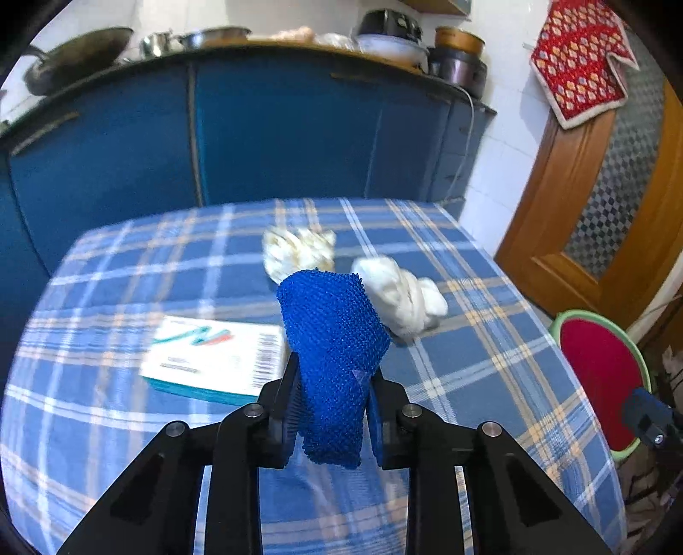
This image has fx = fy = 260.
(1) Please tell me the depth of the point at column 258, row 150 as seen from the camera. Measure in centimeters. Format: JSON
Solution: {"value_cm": 46.9}
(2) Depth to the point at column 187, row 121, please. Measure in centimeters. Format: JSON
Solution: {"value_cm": 33.7}
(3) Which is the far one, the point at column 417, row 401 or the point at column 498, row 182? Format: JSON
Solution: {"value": "point at column 498, row 182"}
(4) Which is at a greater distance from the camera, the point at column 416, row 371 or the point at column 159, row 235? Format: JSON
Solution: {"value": "point at column 159, row 235"}
